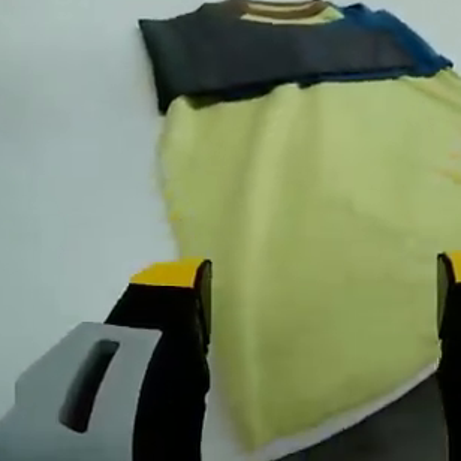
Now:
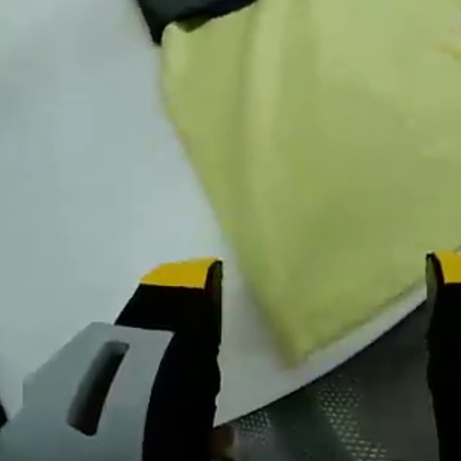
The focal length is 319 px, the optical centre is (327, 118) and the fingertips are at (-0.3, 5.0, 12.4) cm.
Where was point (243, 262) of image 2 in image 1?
[219, 350]
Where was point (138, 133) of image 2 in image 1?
[128, 200]
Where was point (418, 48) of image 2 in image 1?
[414, 168]
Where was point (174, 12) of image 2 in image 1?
[187, 88]
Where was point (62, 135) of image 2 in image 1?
[49, 173]
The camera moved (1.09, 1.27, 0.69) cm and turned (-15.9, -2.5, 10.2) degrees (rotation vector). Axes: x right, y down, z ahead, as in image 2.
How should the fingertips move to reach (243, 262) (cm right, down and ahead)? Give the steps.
Match in image 1: (219, 350)
Lens distortion: too large to triangulate
Depth by eye ≈ 14.3 cm
Right of the camera ≈ -4.2 cm
Down from the camera ≈ 7.2 cm
From the fingertips = (right, down, depth) − fingertips = (-4.2, 7.2, 14.3) − (-0.3, 5.0, 12.4) = (-3.9, 2.2, 1.9) cm
If I closed now, would that point be between the fingertips? no
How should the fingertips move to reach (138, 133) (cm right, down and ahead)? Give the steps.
Match in image 1: (128, 200)
Lens distortion: significant, but it mostly cancels in the depth
With the camera's turn undone = (128, 200) rotated by (15.9, 2.5, -10.2) degrees = (164, 139)
Shift in x = 164 − 138 = 26 px
Pixels from centre = 164 − 327 = -163 px
Depth = (focal length × move right − pixels from centre × move ahead) / shift = (319 × 1.09 − (-163) × 0.69) / 26 = (347.71 − (-112.47)) / 26 = 460.18 / 26 = 17.7 cm
Right of the camera ≈ -12.0 cm
Down from the camera ≈ 1.0 cm
From the fingertips = (right, down, depth) − fingertips = (-12.0, 1.0, 17.7) − (-0.3, 5.0, 12.4) = (-11.7, -4.0, 5.3) cm
If I closed now, would that point be between the fingertips? no
